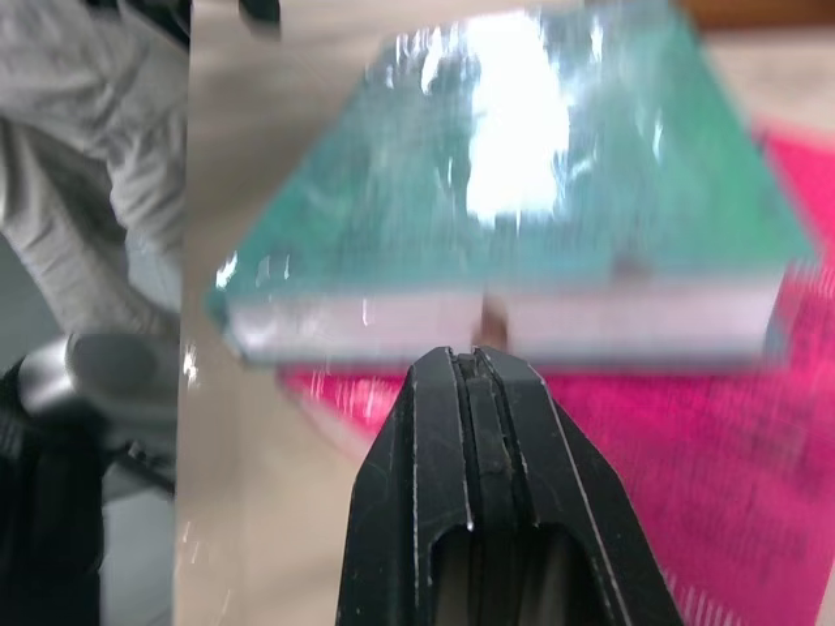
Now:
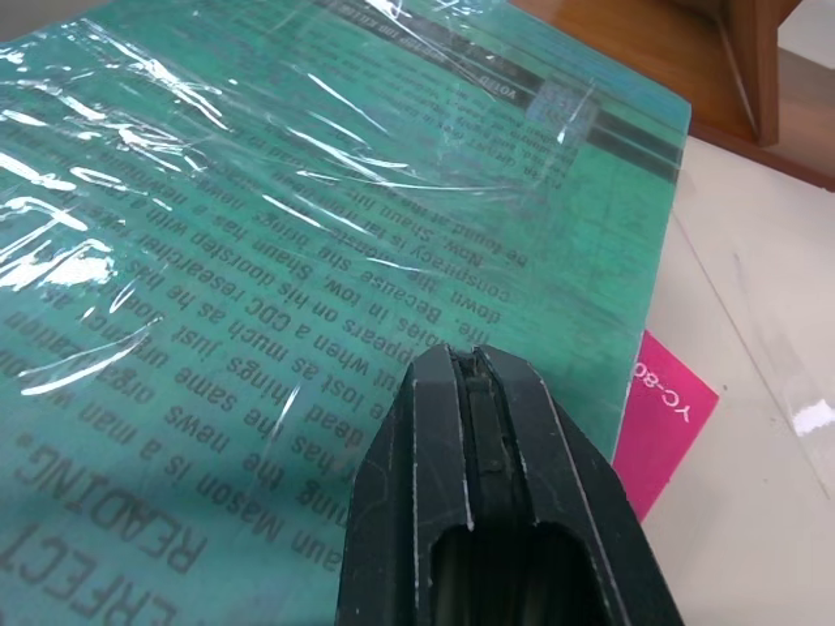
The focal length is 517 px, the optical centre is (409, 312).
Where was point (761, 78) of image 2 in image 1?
out of view
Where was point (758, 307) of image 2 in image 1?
out of view
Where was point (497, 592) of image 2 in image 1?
on the gripper
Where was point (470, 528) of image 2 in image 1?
on the gripper
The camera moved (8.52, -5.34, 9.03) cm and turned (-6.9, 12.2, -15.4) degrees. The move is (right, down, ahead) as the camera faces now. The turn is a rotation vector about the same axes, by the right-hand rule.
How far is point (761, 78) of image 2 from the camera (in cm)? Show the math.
In image 1: out of view, so can't triangulate
Estimated depth ≈ 25.7 cm
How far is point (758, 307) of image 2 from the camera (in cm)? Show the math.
In image 1: out of view, so can't triangulate
Estimated depth ≈ 20.3 cm
